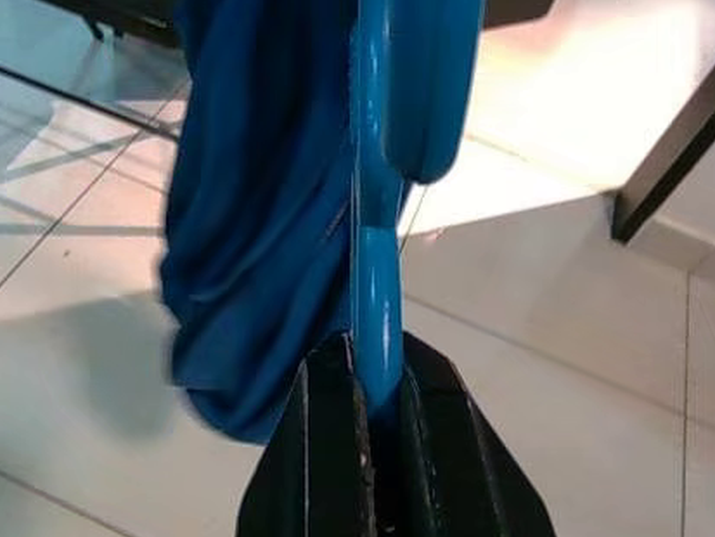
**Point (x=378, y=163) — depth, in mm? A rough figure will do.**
85

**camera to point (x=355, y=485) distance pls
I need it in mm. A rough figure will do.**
69

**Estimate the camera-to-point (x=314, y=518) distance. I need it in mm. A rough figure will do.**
65

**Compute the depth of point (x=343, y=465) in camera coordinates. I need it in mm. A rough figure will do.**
71

